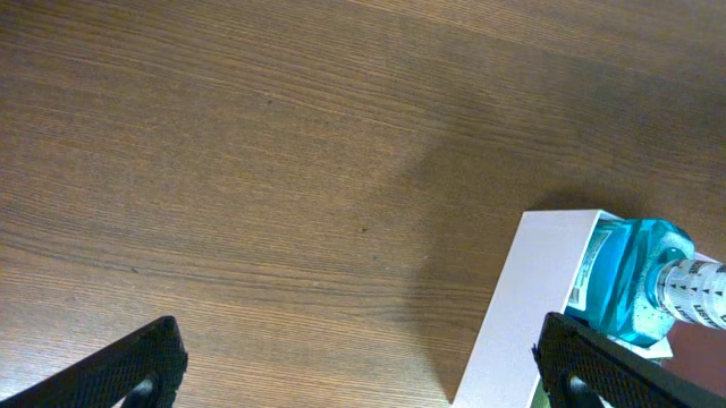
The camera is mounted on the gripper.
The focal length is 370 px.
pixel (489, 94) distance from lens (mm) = 346
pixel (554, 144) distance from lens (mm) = 351
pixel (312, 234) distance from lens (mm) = 319
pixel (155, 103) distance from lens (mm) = 308
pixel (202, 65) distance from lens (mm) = 314
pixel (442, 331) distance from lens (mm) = 330
